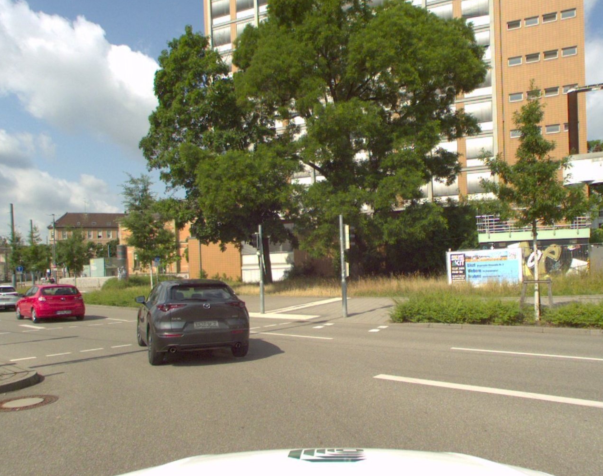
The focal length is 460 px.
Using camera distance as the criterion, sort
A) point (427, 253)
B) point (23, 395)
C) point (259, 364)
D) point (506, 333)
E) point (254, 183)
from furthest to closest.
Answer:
point (427, 253), point (254, 183), point (506, 333), point (259, 364), point (23, 395)

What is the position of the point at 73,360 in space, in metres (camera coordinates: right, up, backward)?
(-4.44, -2.37, -9.03)

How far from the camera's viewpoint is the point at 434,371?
6.87 meters

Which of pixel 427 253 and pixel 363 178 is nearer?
pixel 363 178

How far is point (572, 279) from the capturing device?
60.4 ft

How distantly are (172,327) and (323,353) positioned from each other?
9.66ft

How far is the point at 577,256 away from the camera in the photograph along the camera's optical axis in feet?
66.1

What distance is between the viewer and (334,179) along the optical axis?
26098 millimetres

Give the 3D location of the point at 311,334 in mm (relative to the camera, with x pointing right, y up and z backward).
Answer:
(281, -2479, -11781)

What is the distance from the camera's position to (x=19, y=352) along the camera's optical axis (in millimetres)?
10251

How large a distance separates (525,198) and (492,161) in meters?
1.36

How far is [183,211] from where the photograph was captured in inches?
1144

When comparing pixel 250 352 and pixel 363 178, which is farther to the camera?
pixel 363 178

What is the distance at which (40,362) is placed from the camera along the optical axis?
882 centimetres

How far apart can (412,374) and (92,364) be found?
18.8 feet

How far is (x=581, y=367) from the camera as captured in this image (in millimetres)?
6830

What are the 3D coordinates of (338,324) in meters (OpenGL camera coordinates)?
(1.17, -2.65, -14.11)

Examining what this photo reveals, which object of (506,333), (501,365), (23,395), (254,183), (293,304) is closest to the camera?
(23,395)

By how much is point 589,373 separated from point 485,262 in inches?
606

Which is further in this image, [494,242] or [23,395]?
[494,242]

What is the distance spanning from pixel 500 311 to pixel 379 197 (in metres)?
13.6

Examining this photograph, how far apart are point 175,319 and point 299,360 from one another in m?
2.28

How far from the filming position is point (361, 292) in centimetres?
2310
